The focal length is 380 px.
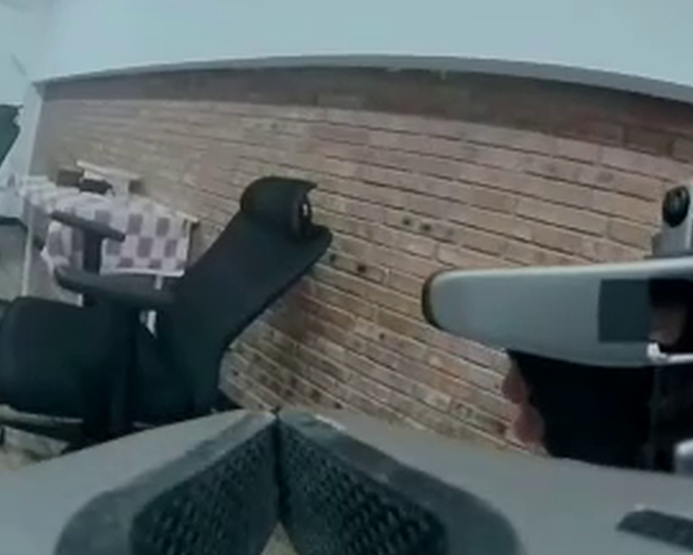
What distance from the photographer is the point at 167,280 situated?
1.531m

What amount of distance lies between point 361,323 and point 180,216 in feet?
2.973

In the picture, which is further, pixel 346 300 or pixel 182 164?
pixel 182 164

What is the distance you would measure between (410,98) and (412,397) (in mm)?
917

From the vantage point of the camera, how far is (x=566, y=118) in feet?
3.082

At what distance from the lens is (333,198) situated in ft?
4.216

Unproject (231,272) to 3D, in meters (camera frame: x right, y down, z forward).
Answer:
(-0.339, -0.011, 1.113)

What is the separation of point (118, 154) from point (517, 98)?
206.9 cm

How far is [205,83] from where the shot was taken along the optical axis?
1557 mm

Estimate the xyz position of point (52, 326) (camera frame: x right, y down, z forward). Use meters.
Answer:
(-0.772, 0.156, 0.853)

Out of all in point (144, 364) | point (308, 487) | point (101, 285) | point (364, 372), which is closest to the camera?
point (308, 487)

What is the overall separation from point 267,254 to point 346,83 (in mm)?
663

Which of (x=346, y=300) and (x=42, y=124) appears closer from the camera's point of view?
(x=346, y=300)

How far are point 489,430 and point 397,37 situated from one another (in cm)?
114.9

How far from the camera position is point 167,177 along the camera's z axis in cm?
171.2

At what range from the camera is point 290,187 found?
110.6 centimetres

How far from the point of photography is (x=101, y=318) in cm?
102.9

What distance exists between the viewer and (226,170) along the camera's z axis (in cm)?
151.5

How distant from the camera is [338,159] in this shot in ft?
4.150

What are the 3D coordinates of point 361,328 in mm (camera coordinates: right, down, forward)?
(51, 164, 1259)

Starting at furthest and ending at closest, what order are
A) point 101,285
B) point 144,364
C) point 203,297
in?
point 203,297
point 144,364
point 101,285

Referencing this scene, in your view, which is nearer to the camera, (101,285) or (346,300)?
(101,285)

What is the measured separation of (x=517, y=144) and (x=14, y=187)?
2.016 meters
